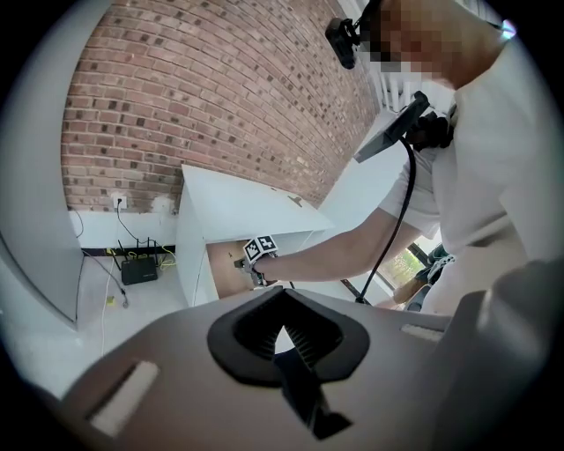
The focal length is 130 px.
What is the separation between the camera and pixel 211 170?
2.687 ft

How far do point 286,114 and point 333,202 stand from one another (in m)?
1.57

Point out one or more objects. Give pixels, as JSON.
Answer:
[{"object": "brick wall", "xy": [220, 96]}]

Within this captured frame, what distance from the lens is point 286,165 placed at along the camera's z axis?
1.21m

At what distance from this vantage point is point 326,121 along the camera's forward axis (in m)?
1.11

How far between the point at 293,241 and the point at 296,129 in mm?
987

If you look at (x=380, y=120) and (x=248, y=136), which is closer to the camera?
(x=248, y=136)

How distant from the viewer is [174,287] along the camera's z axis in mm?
749

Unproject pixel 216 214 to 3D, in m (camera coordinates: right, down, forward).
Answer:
(-0.241, -0.034, 0.460)

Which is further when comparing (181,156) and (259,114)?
(259,114)

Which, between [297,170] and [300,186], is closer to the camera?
[297,170]

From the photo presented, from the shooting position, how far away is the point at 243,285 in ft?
1.96

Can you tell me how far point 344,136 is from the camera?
1.41m

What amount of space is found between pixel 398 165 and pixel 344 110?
3.678ft

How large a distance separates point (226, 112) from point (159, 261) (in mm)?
1155

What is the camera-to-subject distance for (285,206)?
97.6 cm

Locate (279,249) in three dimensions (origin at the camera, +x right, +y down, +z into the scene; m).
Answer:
(-0.020, 0.256, 1.289)

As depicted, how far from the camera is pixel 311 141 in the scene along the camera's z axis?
3.867 ft
